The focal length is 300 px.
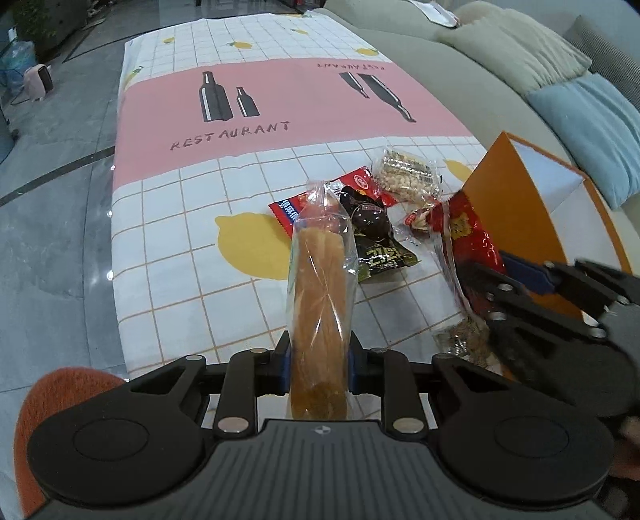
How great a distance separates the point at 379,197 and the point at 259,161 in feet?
0.486

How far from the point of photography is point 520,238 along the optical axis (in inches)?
10.13

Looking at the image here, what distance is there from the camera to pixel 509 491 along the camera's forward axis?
3.4 centimetres

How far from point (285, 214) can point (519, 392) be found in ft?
0.857

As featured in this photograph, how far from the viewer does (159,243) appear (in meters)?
0.265

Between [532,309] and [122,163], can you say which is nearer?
[532,309]

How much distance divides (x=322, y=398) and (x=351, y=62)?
25.26 inches

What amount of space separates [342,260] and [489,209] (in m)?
0.254

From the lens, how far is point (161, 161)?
314 mm

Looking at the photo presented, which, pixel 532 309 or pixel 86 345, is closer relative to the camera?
pixel 532 309

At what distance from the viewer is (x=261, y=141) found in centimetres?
35.3

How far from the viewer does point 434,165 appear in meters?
0.396

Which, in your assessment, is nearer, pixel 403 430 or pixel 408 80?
pixel 403 430

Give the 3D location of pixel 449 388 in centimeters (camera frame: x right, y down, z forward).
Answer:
(3.7, 3.5, 7.7)

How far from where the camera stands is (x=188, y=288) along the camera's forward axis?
9.87 inches

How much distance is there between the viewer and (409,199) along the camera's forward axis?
0.334 metres

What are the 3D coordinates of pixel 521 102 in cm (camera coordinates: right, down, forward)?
(58.6, -48.9, 63.2)
